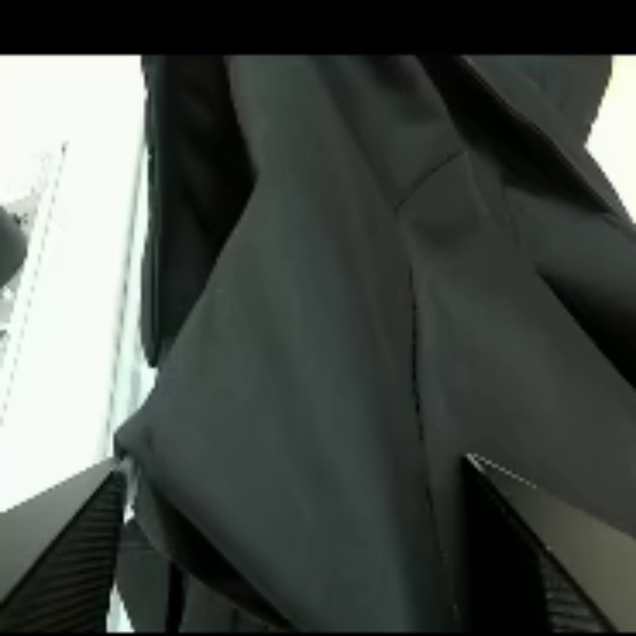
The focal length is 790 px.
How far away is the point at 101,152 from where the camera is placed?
0.793 m

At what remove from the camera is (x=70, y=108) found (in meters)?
0.883

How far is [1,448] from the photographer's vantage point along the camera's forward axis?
1.832ft

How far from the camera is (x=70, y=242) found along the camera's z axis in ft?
2.316

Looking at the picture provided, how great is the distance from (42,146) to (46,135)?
23mm

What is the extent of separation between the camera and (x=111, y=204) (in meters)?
0.725

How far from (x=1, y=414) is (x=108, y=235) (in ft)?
0.633

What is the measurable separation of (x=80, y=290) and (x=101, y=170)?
16.4 centimetres

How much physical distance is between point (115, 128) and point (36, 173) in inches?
3.60

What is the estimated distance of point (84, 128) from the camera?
32.97 inches

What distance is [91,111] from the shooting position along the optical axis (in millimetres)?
858

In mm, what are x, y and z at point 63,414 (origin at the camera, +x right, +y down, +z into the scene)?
(-186, 70, 566)

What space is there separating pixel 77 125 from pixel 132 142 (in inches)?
4.14

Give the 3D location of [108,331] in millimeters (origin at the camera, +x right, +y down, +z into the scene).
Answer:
(-163, 11, 610)

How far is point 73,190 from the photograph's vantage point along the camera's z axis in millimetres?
760

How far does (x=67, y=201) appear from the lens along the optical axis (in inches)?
29.57

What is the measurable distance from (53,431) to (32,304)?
0.485ft

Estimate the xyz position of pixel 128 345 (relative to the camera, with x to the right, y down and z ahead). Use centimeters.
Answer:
(-14.6, 2.1, 60.6)
